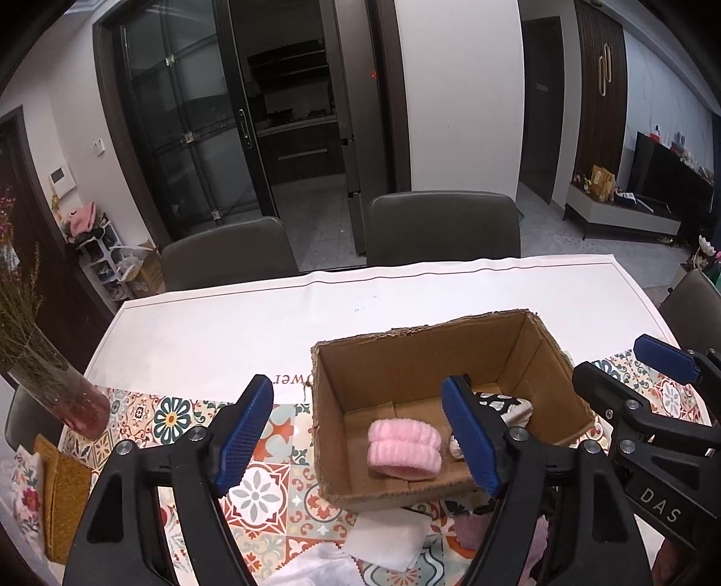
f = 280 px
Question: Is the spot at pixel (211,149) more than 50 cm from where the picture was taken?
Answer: yes

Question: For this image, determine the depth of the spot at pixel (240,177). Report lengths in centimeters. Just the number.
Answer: 130.8

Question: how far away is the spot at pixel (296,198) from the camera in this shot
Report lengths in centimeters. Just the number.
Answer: 281.2

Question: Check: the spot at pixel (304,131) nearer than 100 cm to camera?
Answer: no

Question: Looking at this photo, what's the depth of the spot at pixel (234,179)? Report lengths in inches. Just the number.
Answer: 51.6

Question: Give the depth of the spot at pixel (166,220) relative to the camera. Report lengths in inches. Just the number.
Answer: 55.5

